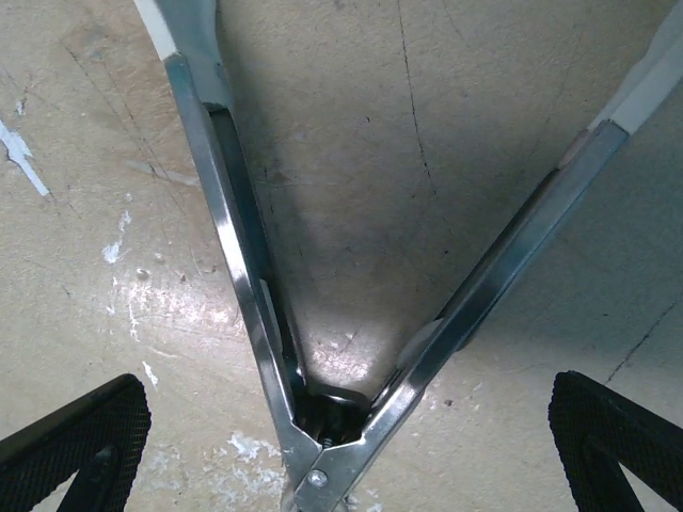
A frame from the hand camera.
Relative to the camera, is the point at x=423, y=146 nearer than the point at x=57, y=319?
Yes
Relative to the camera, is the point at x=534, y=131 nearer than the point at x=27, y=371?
Yes
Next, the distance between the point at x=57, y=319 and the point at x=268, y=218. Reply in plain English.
9cm
